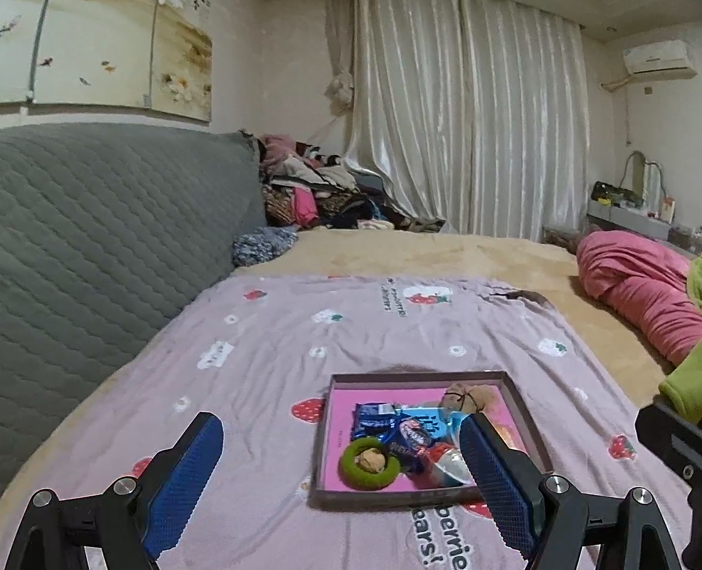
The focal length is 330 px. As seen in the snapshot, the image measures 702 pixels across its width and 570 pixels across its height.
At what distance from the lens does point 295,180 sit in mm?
1896

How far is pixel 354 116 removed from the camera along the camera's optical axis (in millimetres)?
2468

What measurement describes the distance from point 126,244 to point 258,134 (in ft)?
6.677

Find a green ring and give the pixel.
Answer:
(368, 462)

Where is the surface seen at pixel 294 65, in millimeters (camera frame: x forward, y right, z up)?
(2376, -464, 1925)

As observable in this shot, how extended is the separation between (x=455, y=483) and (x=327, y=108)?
279.4 cm

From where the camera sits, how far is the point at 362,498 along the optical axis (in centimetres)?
32.3

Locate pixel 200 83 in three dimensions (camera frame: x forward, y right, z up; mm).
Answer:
(1388, -775, 1097)

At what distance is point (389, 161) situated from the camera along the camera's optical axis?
8.362ft

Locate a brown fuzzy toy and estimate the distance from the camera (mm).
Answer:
(462, 397), 443 mm

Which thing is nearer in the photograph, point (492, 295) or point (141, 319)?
point (141, 319)

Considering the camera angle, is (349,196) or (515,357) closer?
(515,357)

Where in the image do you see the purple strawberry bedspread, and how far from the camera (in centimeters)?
(264,365), 59.3 centimeters

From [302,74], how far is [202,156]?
1.799m

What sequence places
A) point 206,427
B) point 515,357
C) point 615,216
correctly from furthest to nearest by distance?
point 615,216 > point 515,357 > point 206,427

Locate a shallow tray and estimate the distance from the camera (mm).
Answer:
(320, 440), 403 mm

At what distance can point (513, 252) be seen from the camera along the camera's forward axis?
1.381 meters

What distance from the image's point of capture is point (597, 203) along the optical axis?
7.879 ft

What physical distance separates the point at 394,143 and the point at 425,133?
10.84 inches

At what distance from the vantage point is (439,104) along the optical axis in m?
2.371

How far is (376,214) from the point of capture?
2.171 m
